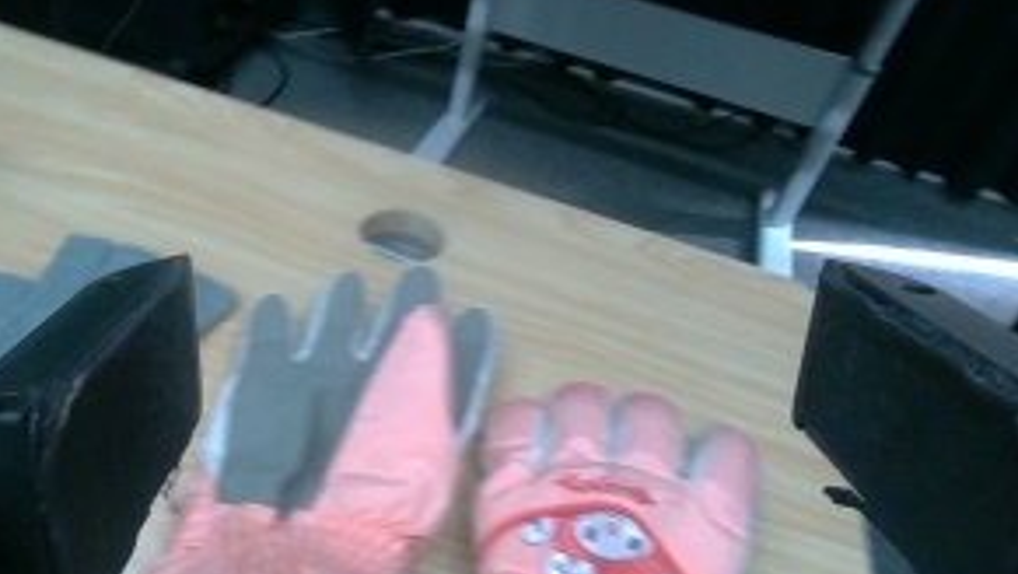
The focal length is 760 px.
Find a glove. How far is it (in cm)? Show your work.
Location: (610, 526)
Endpoints: (477, 533), (750, 533)
Apparent size = 750 - 477 = 273 px
Actual size ≈ 9.4 cm
Distance = focal length × actual size / apparent size = 760 × 9.4 / 273 = 26.2 cm
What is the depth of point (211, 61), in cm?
175.5
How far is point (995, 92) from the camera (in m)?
1.753
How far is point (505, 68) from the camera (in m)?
2.073
